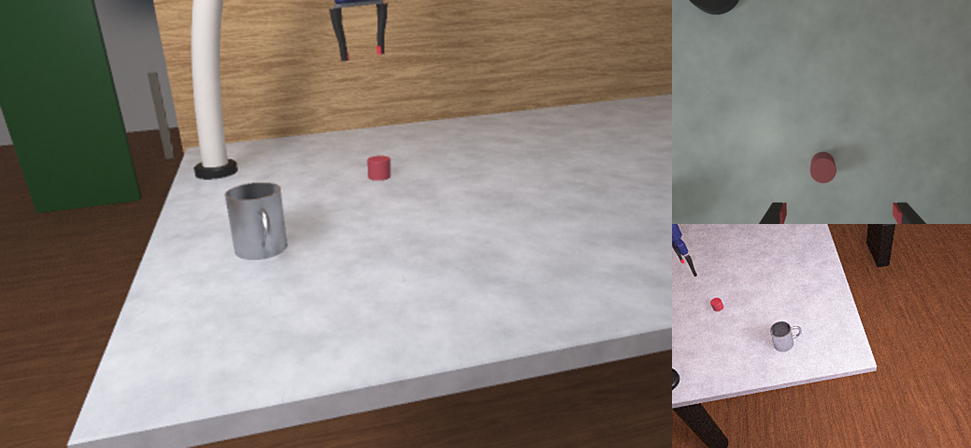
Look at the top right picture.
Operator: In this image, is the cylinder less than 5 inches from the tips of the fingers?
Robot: No
